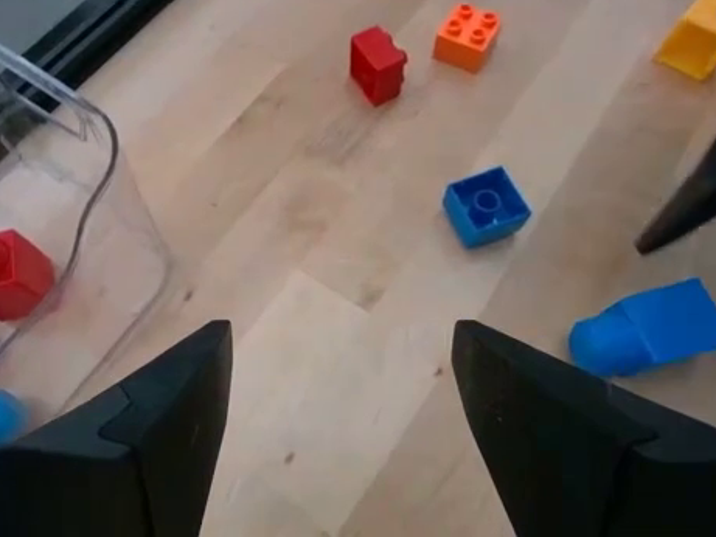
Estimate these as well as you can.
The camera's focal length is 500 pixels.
Compute the distance along the gripper's forward axis from the finger tips to the red block at <0, 267>. Measure in centimetres. A rough figure will do.
13
If we only count the gripper's forward direction, how far is the orange block at <469, 30> from the fingertips (centimetres)? A rough figure will do.
25
Aligning with the orange block at <469, 30>. Lateral correction? Vertical correction (centimetres)? A rough figure will do. Positive means right and down.
(+10, -9)
how much do we shift the wrist sideways to center the fingers on the blue block at <486, 210>
Measure in centimetres. A rough figure will do. Use signs: + is right.
+9
Robot self-check: advance 29 centimeters in gripper direction; still short of the blue block at <486, 210>?
No
